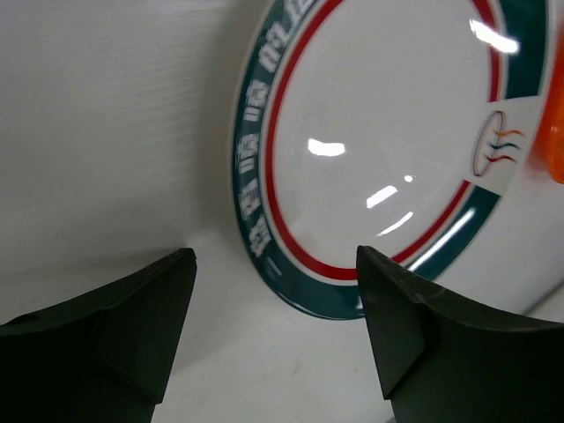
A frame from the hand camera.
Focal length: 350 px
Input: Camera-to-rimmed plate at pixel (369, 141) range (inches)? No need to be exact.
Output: 7 inches
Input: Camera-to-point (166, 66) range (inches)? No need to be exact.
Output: 5 inches
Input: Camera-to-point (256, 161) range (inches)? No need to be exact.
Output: 5 inches
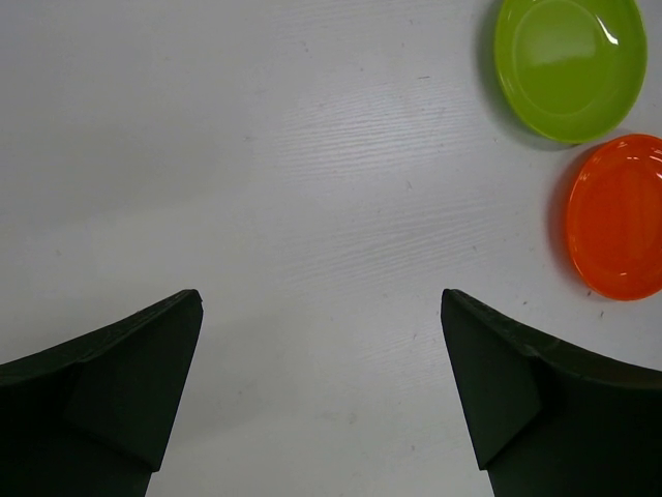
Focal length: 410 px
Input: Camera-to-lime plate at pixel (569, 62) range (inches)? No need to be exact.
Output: 14 inches
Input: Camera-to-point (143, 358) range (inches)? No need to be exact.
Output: 4 inches
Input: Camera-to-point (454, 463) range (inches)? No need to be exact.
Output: 14 inches
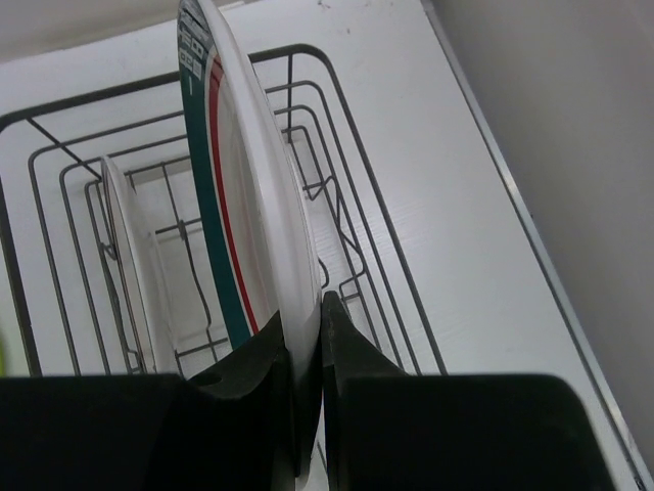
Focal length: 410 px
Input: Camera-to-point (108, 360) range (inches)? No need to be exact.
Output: 14 inches
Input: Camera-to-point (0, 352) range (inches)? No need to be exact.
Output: 13 inches
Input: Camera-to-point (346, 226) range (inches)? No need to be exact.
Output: 16 inches
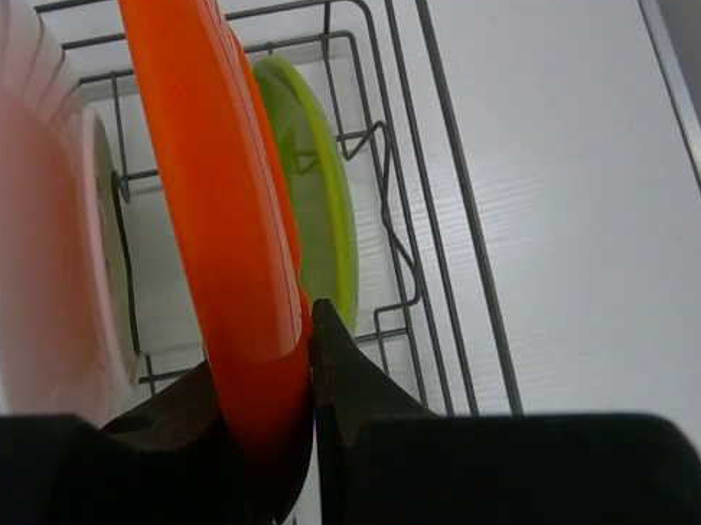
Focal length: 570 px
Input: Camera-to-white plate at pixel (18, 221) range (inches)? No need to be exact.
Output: 5 inches
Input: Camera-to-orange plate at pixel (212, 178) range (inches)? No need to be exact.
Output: 3 inches
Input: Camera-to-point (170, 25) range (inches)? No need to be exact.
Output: 3 inches
